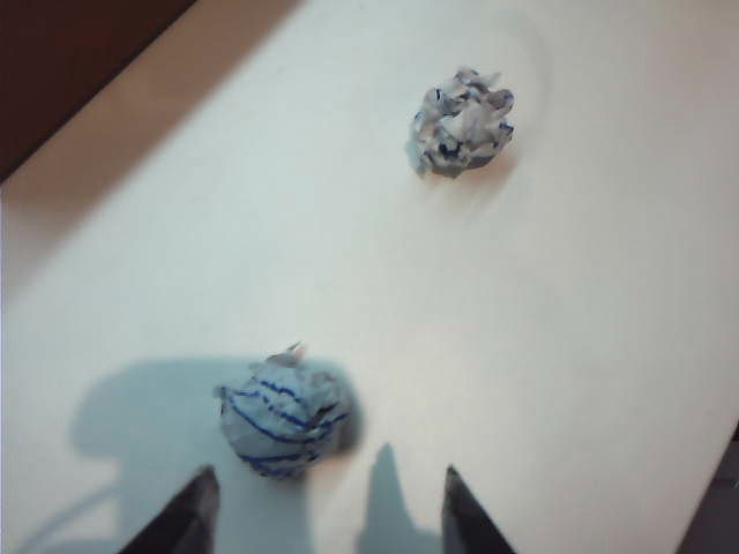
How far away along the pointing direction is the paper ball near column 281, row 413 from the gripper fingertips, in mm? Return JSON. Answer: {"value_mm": 36}
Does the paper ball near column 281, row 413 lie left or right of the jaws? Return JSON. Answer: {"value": "left"}
